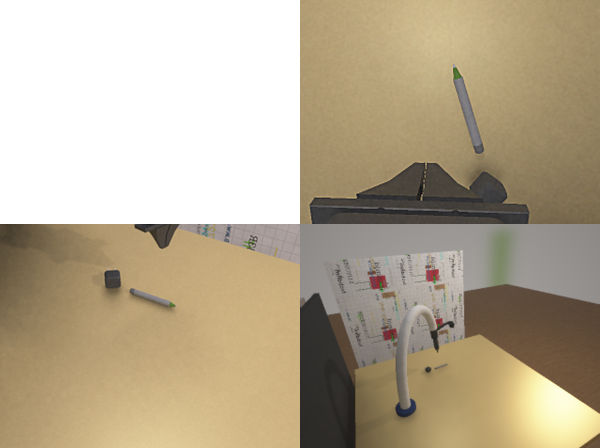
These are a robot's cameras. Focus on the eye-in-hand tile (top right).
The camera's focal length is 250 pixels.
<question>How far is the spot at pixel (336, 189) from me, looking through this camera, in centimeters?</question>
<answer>Approximately 26.7 cm.</answer>
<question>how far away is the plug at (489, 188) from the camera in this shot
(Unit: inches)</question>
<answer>Its depth is about 9.8 in.</answer>
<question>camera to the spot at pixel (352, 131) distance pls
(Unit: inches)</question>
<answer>The camera is 9.8 in from the spot at pixel (352, 131).</answer>
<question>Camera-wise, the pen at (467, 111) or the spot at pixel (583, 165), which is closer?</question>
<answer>Pretty sure it's the pen at (467, 111).</answer>
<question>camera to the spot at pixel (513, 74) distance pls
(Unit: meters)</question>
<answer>It's about 0.241 m away.</answer>
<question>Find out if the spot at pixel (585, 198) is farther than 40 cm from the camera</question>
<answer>nope</answer>
